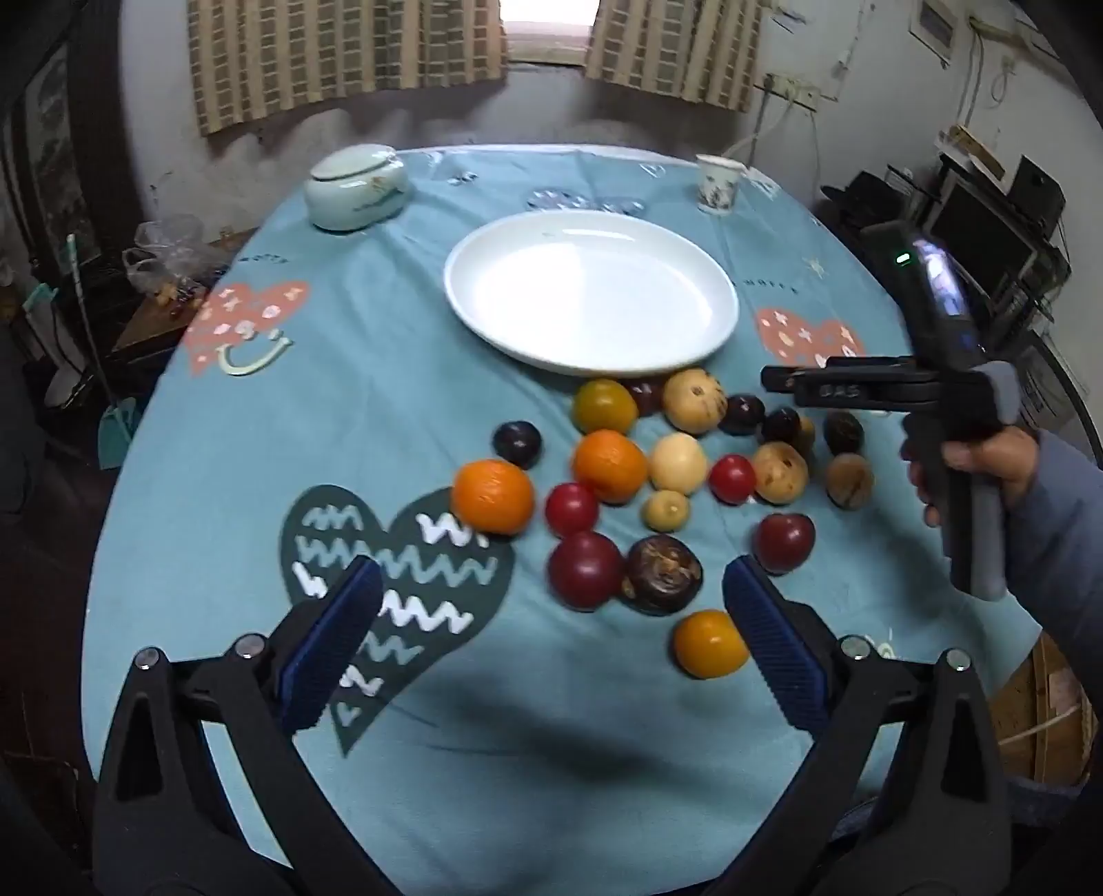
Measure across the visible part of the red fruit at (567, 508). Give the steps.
Physical size ≈ 2.9 cm
Edge pixels: (545, 515), (597, 500)
Size in the image = √((597 - 545)² + (515 - 500)²) = 54 px
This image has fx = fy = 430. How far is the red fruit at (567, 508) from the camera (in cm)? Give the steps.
Depth = focal length · physical size / size in the image = 430 · 2.9 / 54 = 23.1 cm
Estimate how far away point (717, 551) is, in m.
0.240
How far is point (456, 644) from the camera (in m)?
0.197
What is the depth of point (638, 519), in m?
0.249
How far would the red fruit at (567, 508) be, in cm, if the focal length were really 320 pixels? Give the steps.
Depth = focal length · physical size / size in the image = 320 · 2.9 / 54 = 17.2 cm
